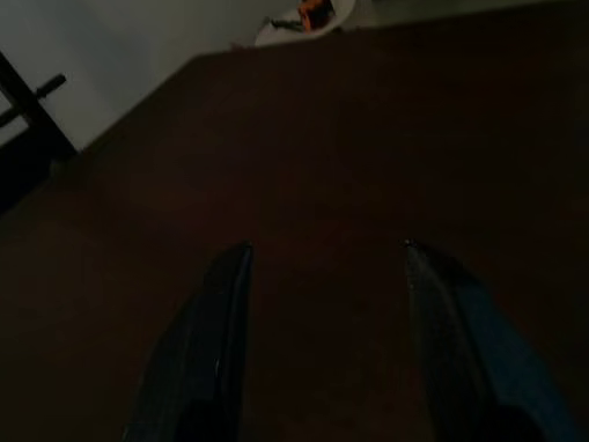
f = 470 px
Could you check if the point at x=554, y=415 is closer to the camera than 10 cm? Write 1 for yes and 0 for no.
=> 1
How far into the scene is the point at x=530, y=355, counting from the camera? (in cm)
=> 7.6 cm
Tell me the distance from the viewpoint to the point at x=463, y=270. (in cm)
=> 9.3 cm
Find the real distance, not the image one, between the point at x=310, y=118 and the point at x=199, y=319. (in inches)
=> 13.7 in
